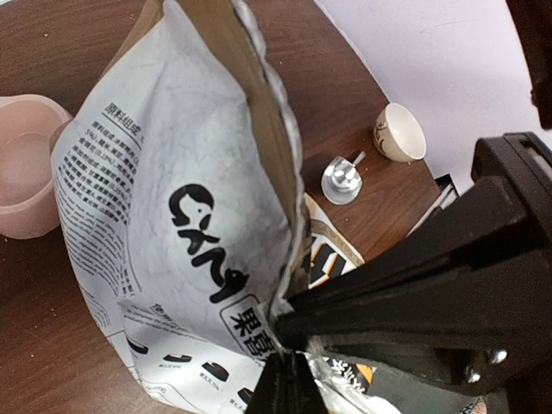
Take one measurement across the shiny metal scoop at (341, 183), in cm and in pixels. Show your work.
Actual span ≈ 7.1 cm
Opposite edges: (339, 205), (344, 158)
Span in the image = √((344 - 339)² + (205 - 158)²) = 47 px
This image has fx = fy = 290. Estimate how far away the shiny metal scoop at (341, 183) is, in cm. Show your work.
Depth = focal length · actual span / span in the image = 290 · 7.1 / 47 = 43.8 cm
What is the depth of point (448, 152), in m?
0.621
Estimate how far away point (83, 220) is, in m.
0.126
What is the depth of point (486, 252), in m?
0.066
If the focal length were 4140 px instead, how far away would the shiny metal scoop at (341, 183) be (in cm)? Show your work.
Depth = focal length · actual span / span in the image = 4140 · 7.1 / 47 = 625.4 cm
